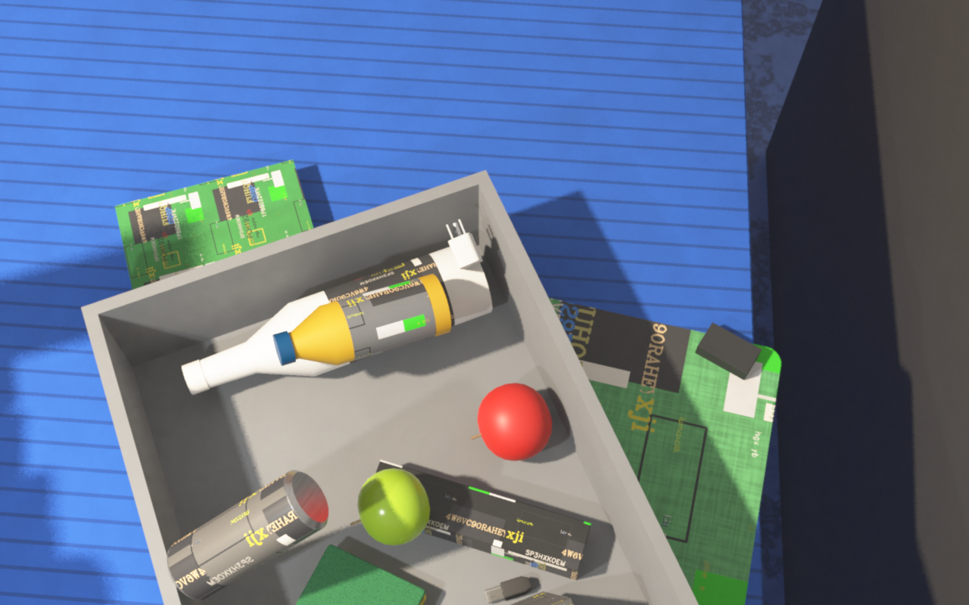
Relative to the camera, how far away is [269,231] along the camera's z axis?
1208mm

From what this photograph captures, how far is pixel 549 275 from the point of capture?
48.00 inches

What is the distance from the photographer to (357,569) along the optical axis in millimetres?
1049

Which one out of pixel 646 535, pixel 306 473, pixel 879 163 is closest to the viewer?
pixel 646 535

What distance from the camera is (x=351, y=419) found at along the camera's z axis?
3.745 ft

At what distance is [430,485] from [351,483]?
85 mm

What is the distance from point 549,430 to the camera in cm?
108.8

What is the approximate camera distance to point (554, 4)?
1.389 m

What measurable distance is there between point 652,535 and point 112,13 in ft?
2.927

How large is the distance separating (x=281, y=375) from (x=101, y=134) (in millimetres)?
370

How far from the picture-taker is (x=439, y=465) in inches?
44.08

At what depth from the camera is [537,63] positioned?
1349 mm

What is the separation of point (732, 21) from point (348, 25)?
453 mm

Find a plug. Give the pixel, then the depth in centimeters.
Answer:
(509,589), 105.1 centimeters

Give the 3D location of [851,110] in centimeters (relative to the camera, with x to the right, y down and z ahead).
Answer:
(55.3, -29.1, 175.9)

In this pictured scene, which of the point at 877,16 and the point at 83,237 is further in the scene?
the point at 877,16

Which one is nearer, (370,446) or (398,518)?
(398,518)

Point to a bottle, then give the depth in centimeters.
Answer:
[368,324], 105.0 centimeters

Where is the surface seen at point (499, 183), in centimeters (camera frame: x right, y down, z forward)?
(1.6, -13.0, 127.2)
